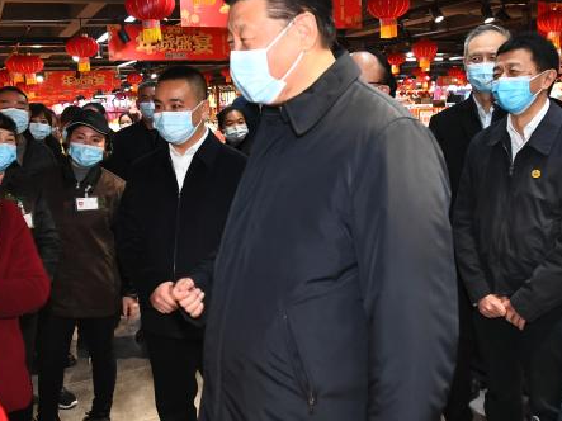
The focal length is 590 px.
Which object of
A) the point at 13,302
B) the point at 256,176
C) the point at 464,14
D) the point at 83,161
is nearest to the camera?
the point at 256,176

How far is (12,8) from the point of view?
49.3ft

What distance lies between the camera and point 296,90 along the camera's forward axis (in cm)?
170

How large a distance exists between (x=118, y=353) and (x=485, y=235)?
127 inches

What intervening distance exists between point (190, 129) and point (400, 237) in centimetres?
152

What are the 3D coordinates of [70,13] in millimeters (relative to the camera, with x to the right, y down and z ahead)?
(-5775, -5394, 15444)

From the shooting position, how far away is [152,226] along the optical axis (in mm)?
2684

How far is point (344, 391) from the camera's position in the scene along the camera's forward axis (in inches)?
58.6

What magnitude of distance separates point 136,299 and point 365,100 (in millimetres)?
2014

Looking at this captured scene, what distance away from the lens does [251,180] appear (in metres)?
1.69

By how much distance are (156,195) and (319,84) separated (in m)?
1.34

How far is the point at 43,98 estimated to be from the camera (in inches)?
986

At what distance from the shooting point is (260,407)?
1523 millimetres

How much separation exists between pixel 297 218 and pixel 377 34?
20.9m

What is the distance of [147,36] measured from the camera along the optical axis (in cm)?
857

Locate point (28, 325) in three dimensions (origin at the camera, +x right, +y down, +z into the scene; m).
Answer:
(-1.50, 0.68, 3.36)

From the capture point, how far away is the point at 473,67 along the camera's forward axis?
10.7 ft

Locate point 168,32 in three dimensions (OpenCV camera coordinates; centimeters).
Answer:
(-251, -392, 1263)

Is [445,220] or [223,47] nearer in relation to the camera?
[445,220]

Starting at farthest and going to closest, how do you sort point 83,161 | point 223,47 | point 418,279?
1. point 223,47
2. point 83,161
3. point 418,279

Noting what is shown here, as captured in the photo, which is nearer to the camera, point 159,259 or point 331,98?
point 331,98

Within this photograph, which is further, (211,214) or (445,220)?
(211,214)

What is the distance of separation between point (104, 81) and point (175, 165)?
23.6 meters
